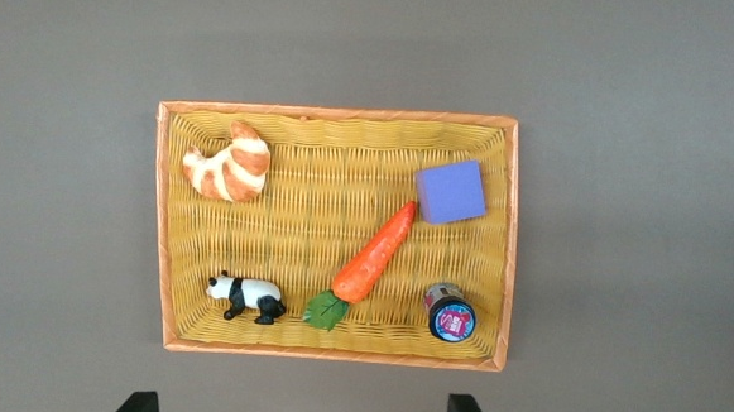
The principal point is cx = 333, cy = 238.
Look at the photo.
### camera frame is x right, y down, z forward. where is the croissant, in cm?
(-11.4, -7.1, 55.5)

